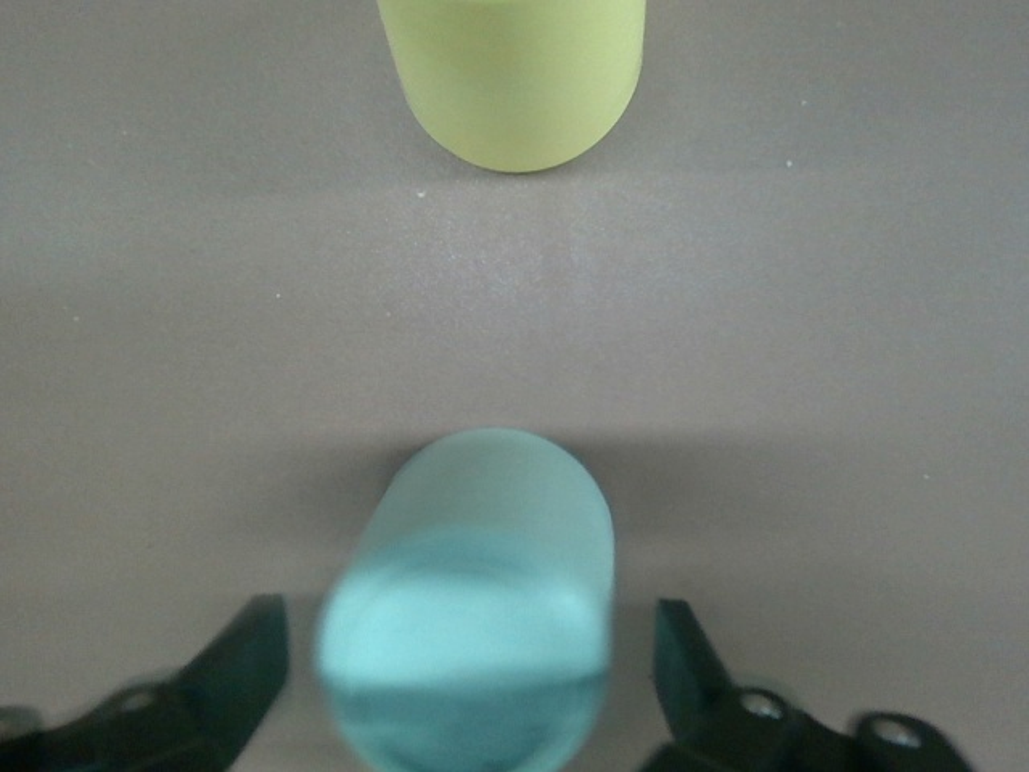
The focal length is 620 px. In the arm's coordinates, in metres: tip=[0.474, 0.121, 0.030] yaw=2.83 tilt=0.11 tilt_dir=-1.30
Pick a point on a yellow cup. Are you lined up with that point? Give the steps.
Yellow cup: at (512, 82)
Where the gripper would land: (477, 615)
Offset right in the picture ≈ 0.012 m
Offset up in the picture ≈ 0.131 m
Picture right, in the arm's axes = (cos(yaw), sin(yaw)) = (cos(2.83), sin(2.83)) = (-0.952, 0.307)
Picture up, in the arm's axes = (-sin(yaw), cos(yaw)) = (-0.307, -0.952)
Move = offset right × picture right + offset up × picture up = 0.012 × (-0.952, 0.307) + 0.131 × (-0.307, -0.952) = (-0.052, -0.121) m
Target = tip + move = (0.474, 0.121) + (-0.052, -0.121) = (0.422, 0.000) m
Distance to move = √((-0.052)² + (-0.121)²) = 0.132 m
Lined up (within 0.02 m)? 0.132 ≥ 0.02, so no
